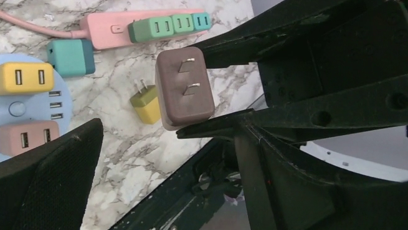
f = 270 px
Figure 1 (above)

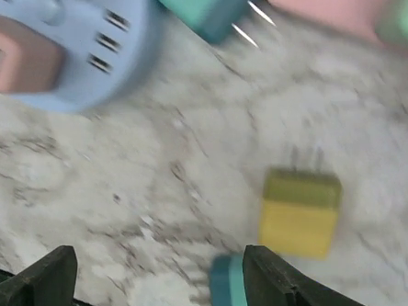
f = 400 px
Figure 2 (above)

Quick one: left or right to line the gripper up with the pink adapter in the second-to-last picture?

left

